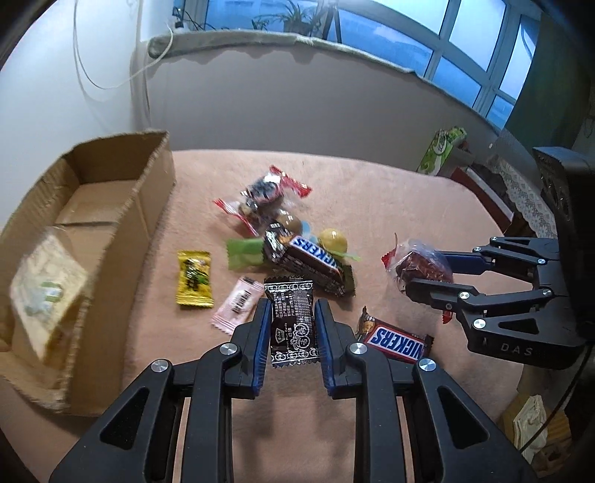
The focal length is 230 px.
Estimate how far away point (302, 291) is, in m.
0.127
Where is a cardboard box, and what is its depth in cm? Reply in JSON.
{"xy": [104, 195], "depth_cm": 20.0}
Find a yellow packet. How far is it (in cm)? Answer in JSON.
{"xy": [195, 292], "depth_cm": 15.9}
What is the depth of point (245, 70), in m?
0.503
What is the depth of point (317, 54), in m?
0.488
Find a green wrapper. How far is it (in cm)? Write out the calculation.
Position in the image: (244, 252)
Edges: (244, 239), (245, 267)
Size in pixels = sqrt((245 - 244)^2 + (267 - 239)^2) = 28 px
Real size: about 2.3 cm
Depth = focal length * real size / size in pixels = 230 * 2.3 / 28 = 18.9 cm
